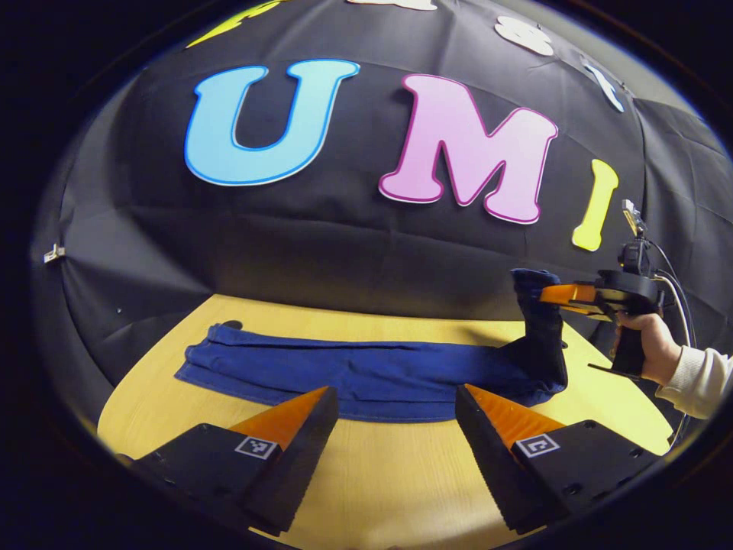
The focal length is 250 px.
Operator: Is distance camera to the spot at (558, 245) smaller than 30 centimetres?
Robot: no
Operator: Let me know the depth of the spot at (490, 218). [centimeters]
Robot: 43.7 centimetres
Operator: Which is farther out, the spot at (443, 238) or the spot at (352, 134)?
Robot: the spot at (443, 238)
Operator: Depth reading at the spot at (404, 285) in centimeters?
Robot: 52.4 centimetres
